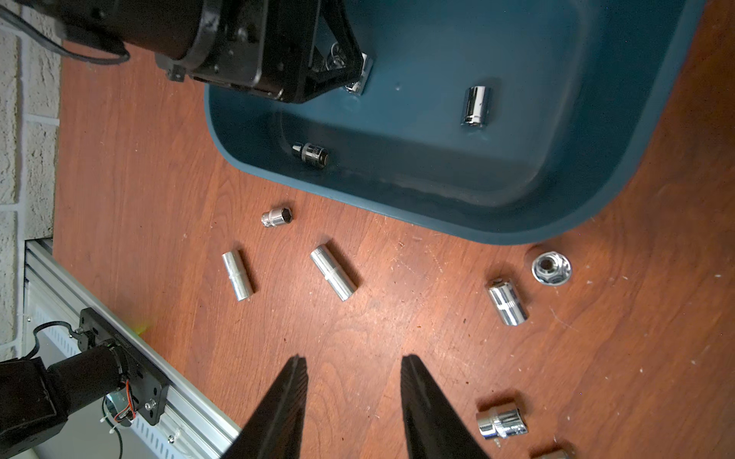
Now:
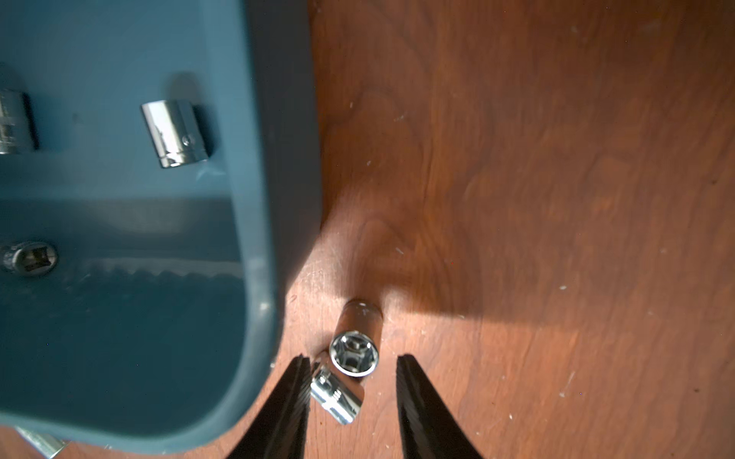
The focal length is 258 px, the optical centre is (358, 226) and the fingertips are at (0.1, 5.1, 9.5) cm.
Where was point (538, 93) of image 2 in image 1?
[732, 144]
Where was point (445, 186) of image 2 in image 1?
[644, 185]
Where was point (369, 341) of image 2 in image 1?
[567, 261]
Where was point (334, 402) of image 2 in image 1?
[506, 307]
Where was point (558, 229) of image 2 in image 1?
[725, 232]
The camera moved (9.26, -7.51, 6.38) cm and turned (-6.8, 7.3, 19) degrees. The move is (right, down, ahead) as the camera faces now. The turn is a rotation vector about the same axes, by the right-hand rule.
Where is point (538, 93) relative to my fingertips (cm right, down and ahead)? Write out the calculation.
In image 1: (732, 144)
Lens distortion: small
With the camera's turn undone = (732, 144) rotated by (6.8, -7.3, -19) degrees = (621, 20)
Disparity in x = 621 - 538 = 83 px
Pixels from centre = 621 - 358 = 263 px
Depth = (focal length * move right - pixels from centre * move ahead) / disparity = (258 * 9.26 - 263 * 6.38) / 83 = (2389.08 - 1677.94) / 83 = 711.14 / 83 = 8.6 cm
Right of the camera: about 6.0 cm
Down from the camera: about -4.1 cm
From the fingertips = (right, down, depth) - fingertips = (6.0, -4.1, 8.6) - (0.1, 5.1, 9.5) = (5.9, -9.2, -0.9) cm
Between the fingers? no
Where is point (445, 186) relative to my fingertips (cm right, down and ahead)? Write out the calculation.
In image 1: (644, 185)
Lens distortion: small
With the camera's turn undone = (644, 185) rotated by (6.8, -7.3, -19) degrees = (560, 80)
Disparity in x = 560 - 445 = 115 px
Pixels from centre = 560 - 358 = 202 px
Depth = (focal length * move right - pixels from centre * move ahead) / disparity = (258 * 9.26 - 202 * 6.38) / 115 = (2389.08 - 1288.76) / 115 = 1100.32 / 115 = 9.6 cm
Right of the camera = (x - centre x) * depth / focal length = (445 - 358) * 9.6 / 258 = 3.2 cm
Down from the camera = (y - centre y) * depth / focal length = (186 - 226) * 9.6 / 258 = -1.5 cm
From the fingertips = (right, down, depth) - fingertips = (3.2, -1.5, 9.6) - (0.1, 5.1, 9.5) = (3.1, -6.6, 0.1) cm
Between the fingers? no
